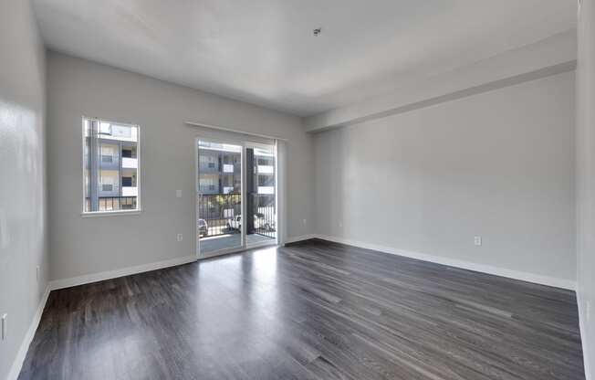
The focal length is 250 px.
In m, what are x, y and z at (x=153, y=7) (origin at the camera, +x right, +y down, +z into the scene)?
(-1.31, -1.66, 2.27)

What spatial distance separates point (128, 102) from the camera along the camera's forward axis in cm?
351

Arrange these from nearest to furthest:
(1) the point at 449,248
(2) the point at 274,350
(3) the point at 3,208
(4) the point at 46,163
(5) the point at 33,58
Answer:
(3) the point at 3,208, (2) the point at 274,350, (5) the point at 33,58, (4) the point at 46,163, (1) the point at 449,248

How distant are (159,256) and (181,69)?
2741mm

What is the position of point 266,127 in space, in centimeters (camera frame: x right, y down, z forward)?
(-63, -130, 516)

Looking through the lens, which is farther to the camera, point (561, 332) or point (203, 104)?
point (203, 104)

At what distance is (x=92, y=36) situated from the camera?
8.89 ft

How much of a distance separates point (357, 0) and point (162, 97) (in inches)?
121

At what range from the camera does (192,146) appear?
414 centimetres

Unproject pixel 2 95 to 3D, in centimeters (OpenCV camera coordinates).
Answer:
(-168, -54, 142)

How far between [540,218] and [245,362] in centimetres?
377

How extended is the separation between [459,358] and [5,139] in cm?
328

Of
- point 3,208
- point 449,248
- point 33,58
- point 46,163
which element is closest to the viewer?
point 3,208

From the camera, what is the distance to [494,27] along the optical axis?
101 inches

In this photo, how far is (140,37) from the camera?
2732 millimetres

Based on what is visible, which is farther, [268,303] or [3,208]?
[268,303]

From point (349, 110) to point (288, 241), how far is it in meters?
3.06

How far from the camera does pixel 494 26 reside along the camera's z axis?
2541 millimetres

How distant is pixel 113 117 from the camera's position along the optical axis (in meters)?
3.40

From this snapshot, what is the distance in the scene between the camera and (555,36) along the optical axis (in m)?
2.72

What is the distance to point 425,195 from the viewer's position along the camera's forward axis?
416cm

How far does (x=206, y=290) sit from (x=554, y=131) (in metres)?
4.62

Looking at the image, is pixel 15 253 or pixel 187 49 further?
pixel 187 49
